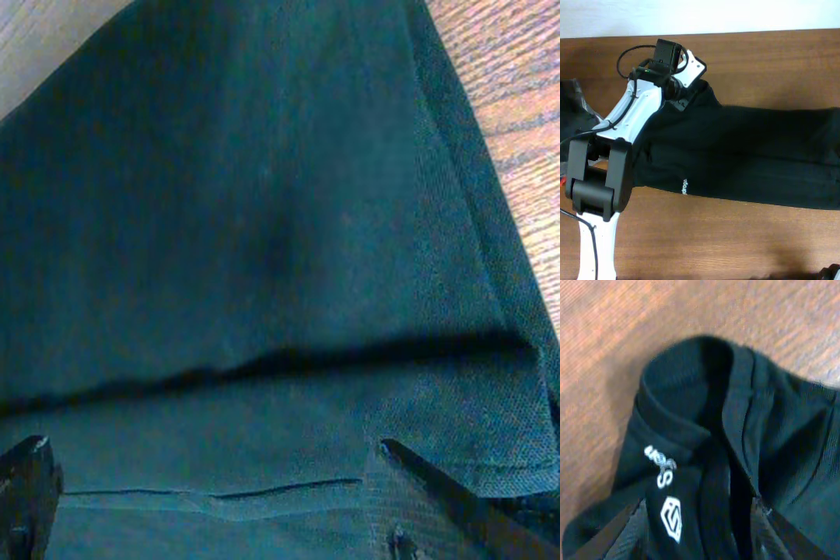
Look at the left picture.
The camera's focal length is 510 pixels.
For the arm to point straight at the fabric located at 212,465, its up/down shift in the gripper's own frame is 8.7 cm down.
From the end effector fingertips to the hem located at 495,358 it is 10.8 cm.
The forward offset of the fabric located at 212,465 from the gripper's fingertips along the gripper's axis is 8.7 cm.
